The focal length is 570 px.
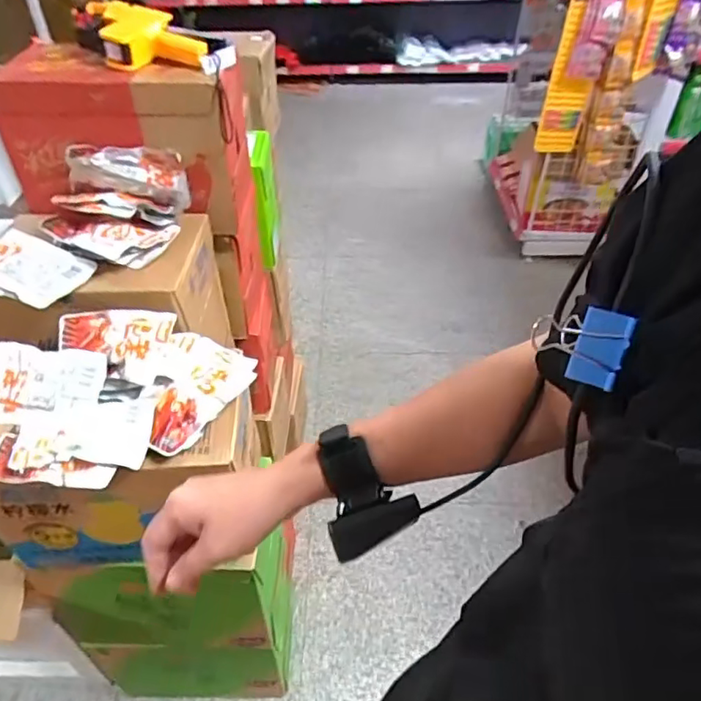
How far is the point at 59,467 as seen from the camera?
0.604m

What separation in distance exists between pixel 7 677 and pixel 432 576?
0.945 m

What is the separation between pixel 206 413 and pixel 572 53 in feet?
5.368

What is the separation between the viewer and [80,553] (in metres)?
0.750

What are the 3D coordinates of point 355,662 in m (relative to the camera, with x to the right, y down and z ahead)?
(0.012, 0.677, 1.222)

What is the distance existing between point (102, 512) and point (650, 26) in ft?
5.939

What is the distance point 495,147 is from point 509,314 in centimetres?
99.9

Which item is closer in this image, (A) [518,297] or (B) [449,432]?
(B) [449,432]

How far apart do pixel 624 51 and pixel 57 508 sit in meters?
1.864

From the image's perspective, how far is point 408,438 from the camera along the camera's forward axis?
1.384 feet

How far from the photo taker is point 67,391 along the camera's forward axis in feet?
2.215

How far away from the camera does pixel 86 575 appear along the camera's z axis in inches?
31.88

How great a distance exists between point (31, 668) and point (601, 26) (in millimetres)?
2111

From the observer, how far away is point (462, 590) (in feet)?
4.421

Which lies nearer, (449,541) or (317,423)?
(449,541)

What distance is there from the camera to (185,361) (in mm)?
711

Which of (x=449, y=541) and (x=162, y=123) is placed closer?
(x=162, y=123)

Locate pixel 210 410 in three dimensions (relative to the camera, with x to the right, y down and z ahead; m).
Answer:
(-0.163, 0.071, 0.666)

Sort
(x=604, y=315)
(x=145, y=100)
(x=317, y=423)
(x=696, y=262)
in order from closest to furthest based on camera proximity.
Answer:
(x=696, y=262) < (x=604, y=315) < (x=145, y=100) < (x=317, y=423)

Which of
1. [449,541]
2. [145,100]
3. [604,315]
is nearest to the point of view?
[604,315]

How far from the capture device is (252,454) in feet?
2.662

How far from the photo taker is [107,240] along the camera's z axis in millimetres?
747

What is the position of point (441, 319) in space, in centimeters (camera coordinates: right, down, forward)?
(32.2, -10.8, 203.8)
